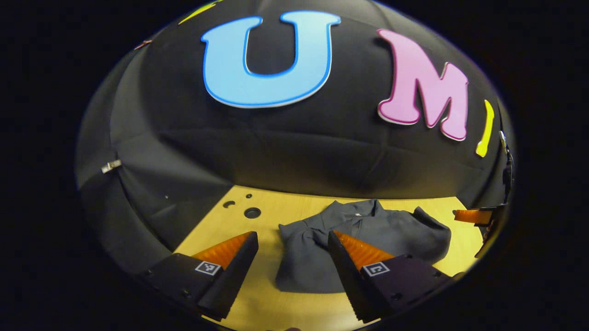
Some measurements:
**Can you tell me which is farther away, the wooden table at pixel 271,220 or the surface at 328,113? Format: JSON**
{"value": "wooden table at pixel 271,220"}

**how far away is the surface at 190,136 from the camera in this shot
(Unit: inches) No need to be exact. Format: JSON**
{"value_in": 15}

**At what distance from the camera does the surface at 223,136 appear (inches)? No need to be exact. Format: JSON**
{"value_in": 14}

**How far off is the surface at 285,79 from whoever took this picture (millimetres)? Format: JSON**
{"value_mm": 237}

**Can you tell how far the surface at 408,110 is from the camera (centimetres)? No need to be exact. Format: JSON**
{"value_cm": 23}

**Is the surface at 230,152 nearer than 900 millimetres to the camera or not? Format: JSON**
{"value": true}

